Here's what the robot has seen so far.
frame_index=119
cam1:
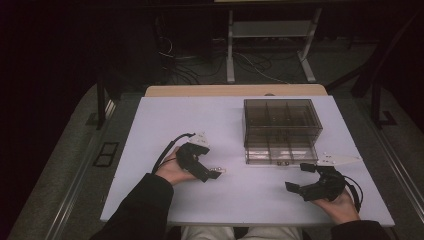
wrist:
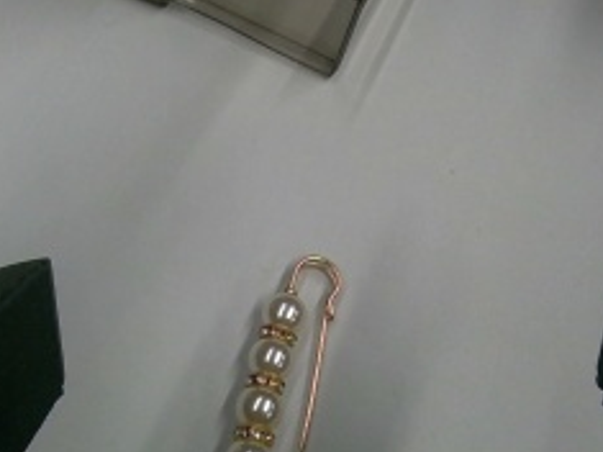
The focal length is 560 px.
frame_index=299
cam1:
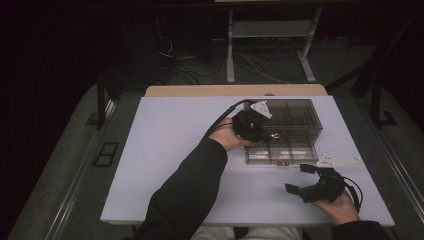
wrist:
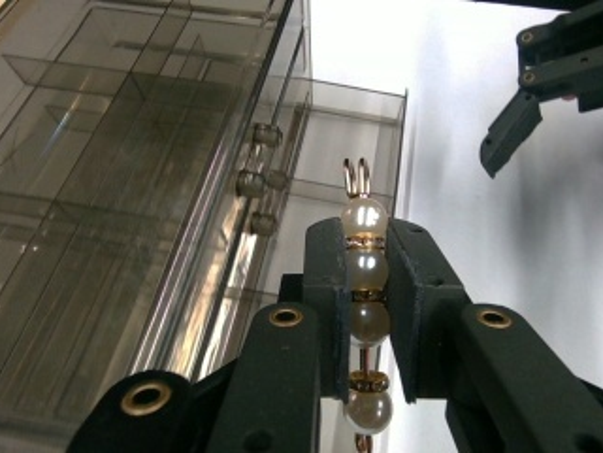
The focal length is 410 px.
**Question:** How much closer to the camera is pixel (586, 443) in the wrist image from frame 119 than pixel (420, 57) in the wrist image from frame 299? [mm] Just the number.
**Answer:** 162

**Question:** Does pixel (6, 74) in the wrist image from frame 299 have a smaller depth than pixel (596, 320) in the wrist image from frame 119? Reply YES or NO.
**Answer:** NO

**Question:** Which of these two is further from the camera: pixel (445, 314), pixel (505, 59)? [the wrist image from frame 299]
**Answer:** pixel (505, 59)

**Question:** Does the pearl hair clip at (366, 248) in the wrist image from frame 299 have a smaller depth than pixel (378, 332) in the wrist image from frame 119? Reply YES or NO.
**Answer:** YES

